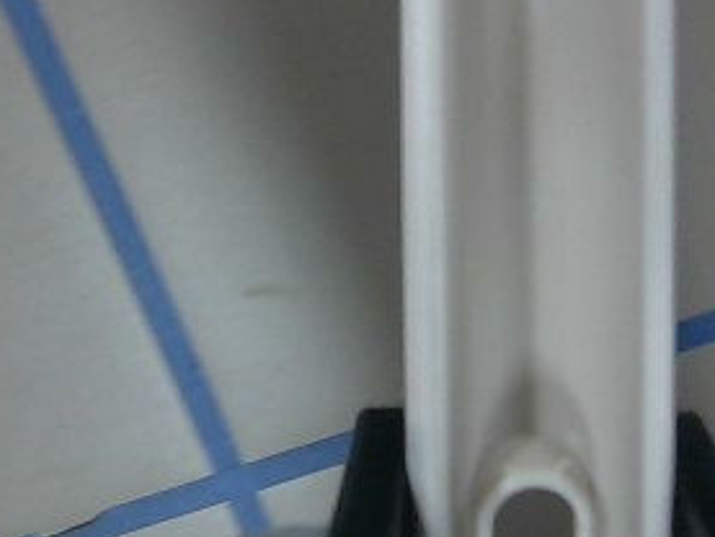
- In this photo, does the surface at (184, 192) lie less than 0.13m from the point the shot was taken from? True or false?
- false
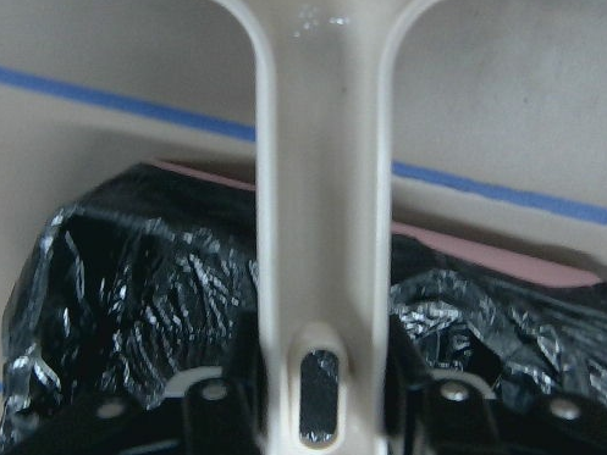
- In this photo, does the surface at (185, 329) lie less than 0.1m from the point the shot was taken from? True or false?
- false
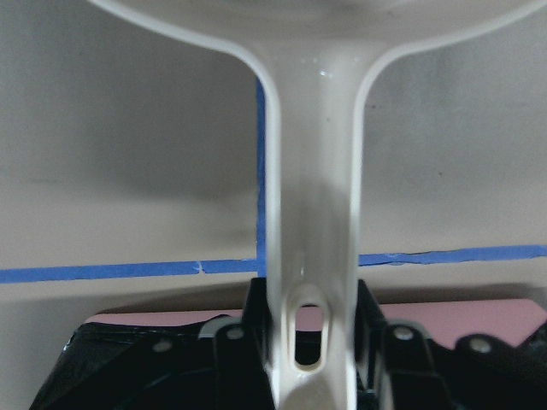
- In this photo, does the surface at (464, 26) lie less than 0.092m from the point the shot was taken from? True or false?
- false
